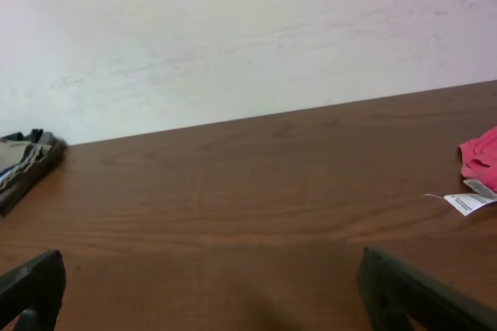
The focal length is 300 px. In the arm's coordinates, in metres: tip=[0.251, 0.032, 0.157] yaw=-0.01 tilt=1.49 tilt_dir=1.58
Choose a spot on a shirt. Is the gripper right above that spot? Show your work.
Shirt: pixel (488, 156)
Going straight down, the gripper lands: below the picture
Gap right in the picture: about 0.279 m
Gap up in the picture: about 0.225 m
Picture right, in the arm's axes = (cos(yaw), sin(yaw)) = (cos(-0.01), sin(-0.01)) = (1.000, -0.010)
Picture up, in the arm's axes = (-sin(yaw), cos(yaw)) = (0.010, 1.000)
Move = gap right * picture right + gap up * picture up = 0.279 * (1.000, -0.010) + 0.225 * (0.010, 1.000) = (0.281, 0.222) m
Target = tip + move = (0.251, 0.032) + (0.281, 0.222) = (0.532, 0.254) m
Length of the move = sqrt(0.281^2 + 0.222^2) = 0.358 m
Lined up (within 0.02 m)? 0.358 >= 0.02, so no
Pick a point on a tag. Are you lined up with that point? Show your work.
Tag: pixel (468, 201)
Going straight down, the gripper lands: below the picture
Gap right in the picture: about 0.231 m
Gap up in the picture: about 0.181 m
Picture right, in the arm's axes = (cos(yaw), sin(yaw)) = (cos(-0.01), sin(-0.01)) = (1.000, -0.010)
Picture up, in the arm's axes = (-sin(yaw), cos(yaw)) = (0.010, 1.000)
Move = gap right * picture right + gap up * picture up = 0.231 * (1.000, -0.010) + 0.181 * (0.010, 1.000) = (0.233, 0.179) m
Target = tip + move = (0.251, 0.032) + (0.233, 0.179) = (0.484, 0.211) m
Length of the move = sqrt(0.233^2 + 0.179^2) = 0.294 m
Lined up (within 0.02 m)? 0.294 >= 0.02, so no
